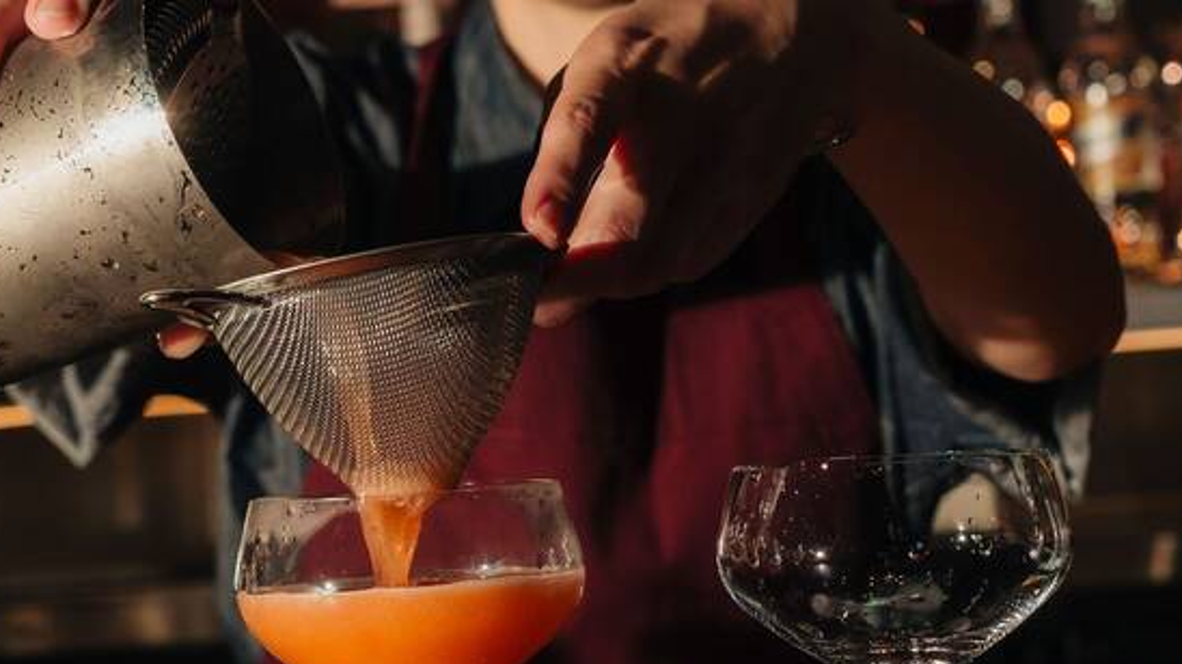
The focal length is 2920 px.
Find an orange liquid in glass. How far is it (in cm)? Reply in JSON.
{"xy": [415, 639], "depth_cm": 79.5}
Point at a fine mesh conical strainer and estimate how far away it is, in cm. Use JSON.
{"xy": [380, 350], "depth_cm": 75.0}
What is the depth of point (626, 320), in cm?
107.6
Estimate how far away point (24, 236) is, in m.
0.800
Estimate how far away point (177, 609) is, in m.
1.497
